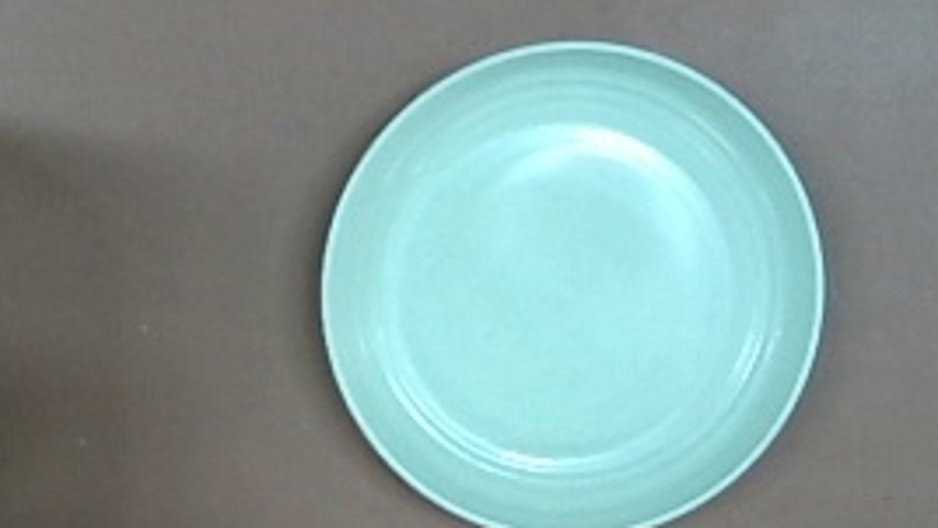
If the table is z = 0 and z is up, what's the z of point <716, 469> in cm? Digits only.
1.7
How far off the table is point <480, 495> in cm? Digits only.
1.6
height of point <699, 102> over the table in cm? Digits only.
1.6
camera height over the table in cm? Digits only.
55.7
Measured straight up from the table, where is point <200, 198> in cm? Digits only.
0.0
